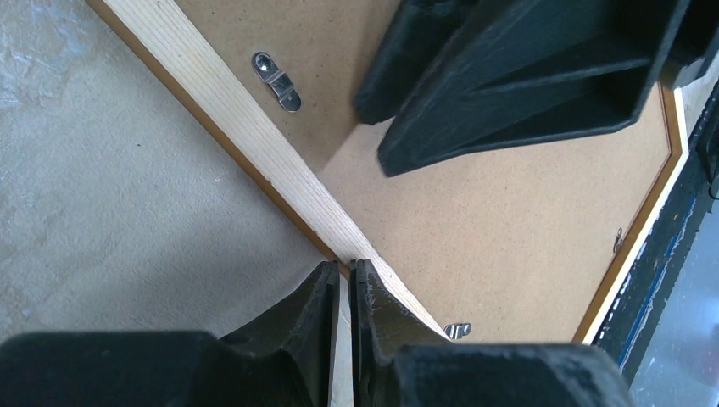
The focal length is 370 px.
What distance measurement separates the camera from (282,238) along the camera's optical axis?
149 mm

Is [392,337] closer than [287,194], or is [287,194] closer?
[392,337]

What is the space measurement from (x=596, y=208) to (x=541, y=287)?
8.7 cm

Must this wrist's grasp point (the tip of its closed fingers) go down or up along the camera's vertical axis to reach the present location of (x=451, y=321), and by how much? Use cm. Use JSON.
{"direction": "down", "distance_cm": 3.9}

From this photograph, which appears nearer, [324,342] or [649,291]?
[324,342]

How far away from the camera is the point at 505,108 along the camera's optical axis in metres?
0.113

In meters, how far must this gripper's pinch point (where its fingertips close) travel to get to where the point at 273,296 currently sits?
0.033

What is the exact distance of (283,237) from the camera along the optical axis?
0.491 feet

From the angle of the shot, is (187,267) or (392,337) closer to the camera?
(392,337)

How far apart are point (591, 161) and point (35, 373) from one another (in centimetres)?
31.2

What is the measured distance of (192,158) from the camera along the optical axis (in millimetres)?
126

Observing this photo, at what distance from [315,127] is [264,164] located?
0.027 meters

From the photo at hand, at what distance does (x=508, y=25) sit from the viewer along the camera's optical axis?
0.089 m

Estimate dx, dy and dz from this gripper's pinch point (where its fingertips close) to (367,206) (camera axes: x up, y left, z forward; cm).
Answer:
(2.5, -0.9, 1.0)

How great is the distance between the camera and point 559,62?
10.0 cm

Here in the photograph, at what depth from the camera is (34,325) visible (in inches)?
4.31

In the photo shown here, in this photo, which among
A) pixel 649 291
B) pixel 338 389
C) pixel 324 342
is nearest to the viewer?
pixel 324 342

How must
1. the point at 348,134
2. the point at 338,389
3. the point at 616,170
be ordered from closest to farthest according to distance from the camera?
the point at 348,134 → the point at 338,389 → the point at 616,170

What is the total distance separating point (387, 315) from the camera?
0.286 feet

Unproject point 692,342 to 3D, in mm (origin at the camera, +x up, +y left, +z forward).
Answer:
(-195, -469, 517)

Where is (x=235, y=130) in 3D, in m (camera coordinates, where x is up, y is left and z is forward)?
(0.025, 0.042, 0.116)

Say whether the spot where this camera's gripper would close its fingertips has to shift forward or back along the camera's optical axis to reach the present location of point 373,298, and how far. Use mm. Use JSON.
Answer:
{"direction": "back", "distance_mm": 49}

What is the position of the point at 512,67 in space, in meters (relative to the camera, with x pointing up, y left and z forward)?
(0.039, -0.042, 0.102)

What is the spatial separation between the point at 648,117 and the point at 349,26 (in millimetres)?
310

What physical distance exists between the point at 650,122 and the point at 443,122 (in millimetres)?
318

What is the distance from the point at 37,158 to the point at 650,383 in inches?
23.56

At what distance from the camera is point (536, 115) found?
4.65 inches
